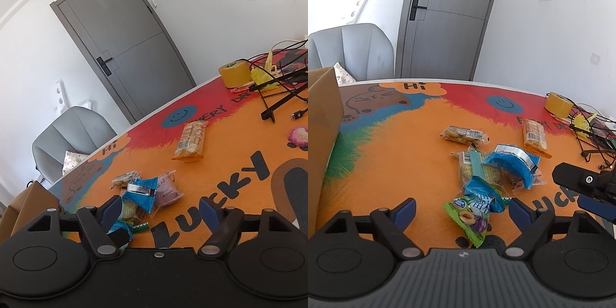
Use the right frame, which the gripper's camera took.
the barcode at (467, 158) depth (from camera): 8.0 inches
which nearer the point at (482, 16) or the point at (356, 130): the point at (356, 130)
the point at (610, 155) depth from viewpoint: 14.3 inches
